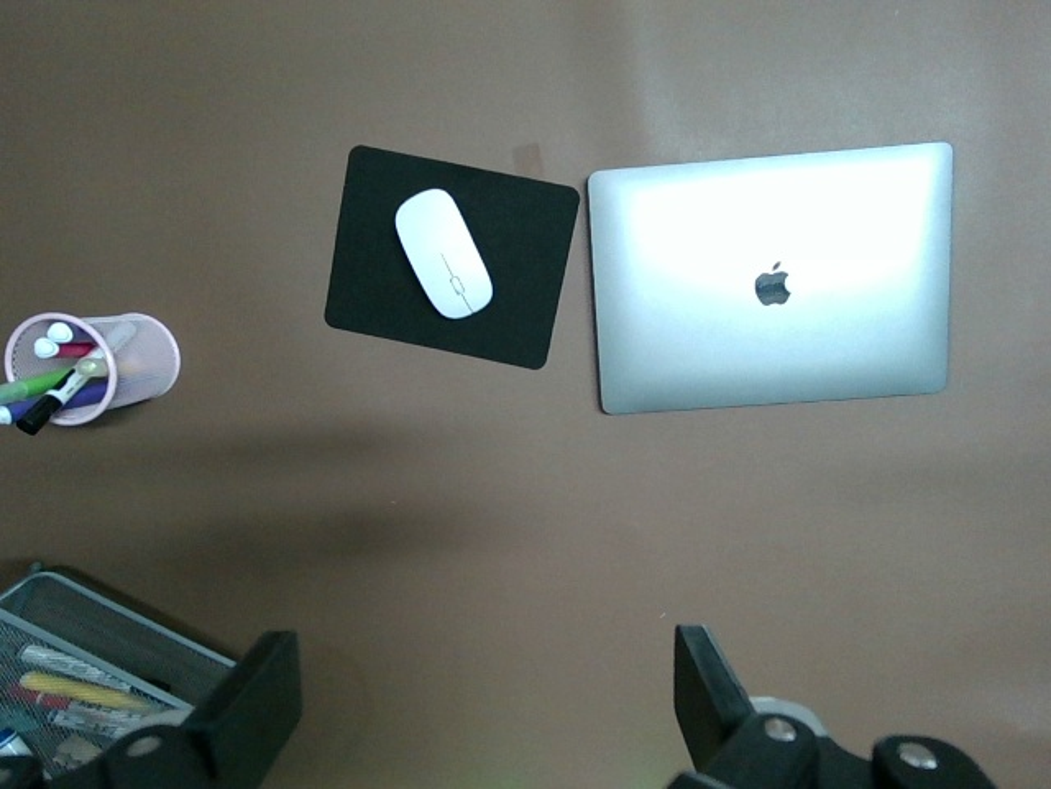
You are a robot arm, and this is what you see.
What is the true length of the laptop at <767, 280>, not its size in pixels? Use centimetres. Around 30 centimetres.
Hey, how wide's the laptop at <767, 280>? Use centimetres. Around 21 centimetres.
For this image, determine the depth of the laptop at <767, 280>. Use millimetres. Around 546 millimetres.
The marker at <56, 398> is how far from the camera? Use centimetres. Around 49 centimetres.
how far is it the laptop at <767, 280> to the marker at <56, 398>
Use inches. Around 23 inches.
